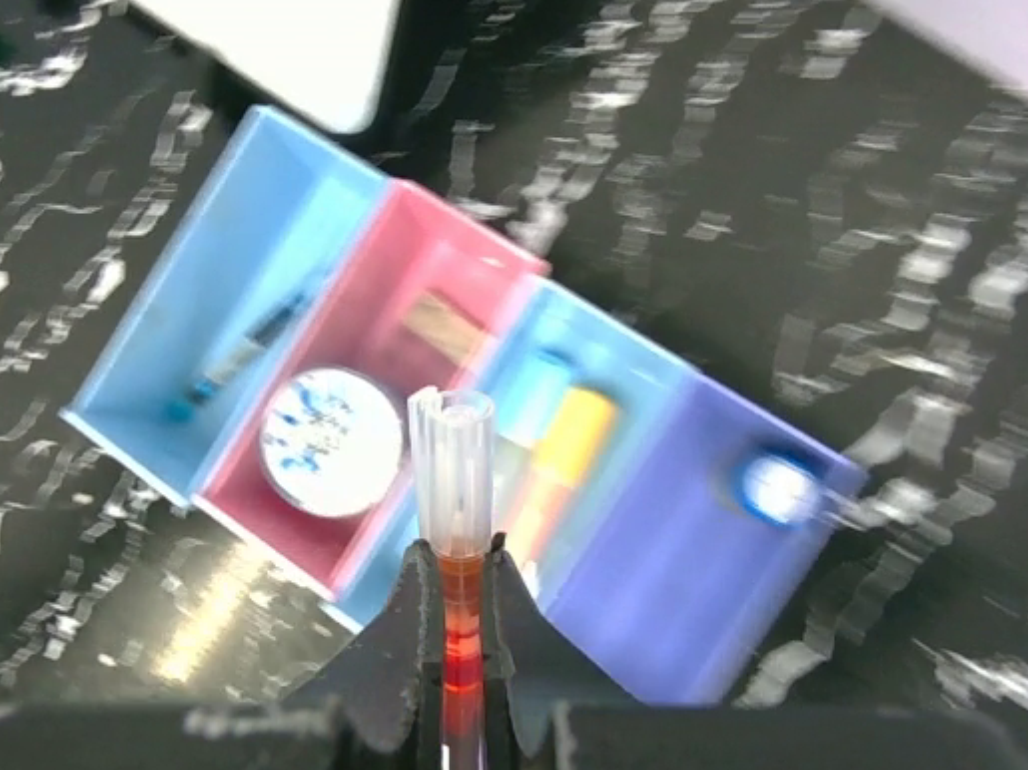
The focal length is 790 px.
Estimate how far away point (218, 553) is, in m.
0.42
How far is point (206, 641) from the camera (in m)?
0.42
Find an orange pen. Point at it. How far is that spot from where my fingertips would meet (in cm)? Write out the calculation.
Where the fingertips would meet: at (465, 565), depth: about 14.9 cm
Orange pen: at (571, 445), depth: about 36.7 cm
Ahead = object depth - fingertip depth = 36.7 - 14.9 = 21.8 cm
Right of the fingertips: about 4.7 cm
Down from the fingertips: about -2.8 cm
Distance = sqrt(ahead^2 + right^2 + down^2) = sqrt(21.8^2 + 4.7^2 + (-2.8)^2) = 22.5 cm
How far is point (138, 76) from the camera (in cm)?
43.0
